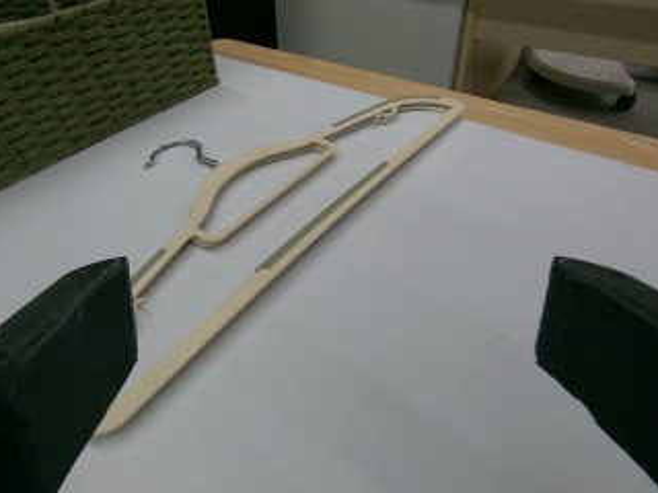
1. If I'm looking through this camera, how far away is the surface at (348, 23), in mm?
1575 mm.
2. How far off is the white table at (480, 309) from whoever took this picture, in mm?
272 mm.
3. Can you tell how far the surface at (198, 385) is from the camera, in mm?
238 mm.
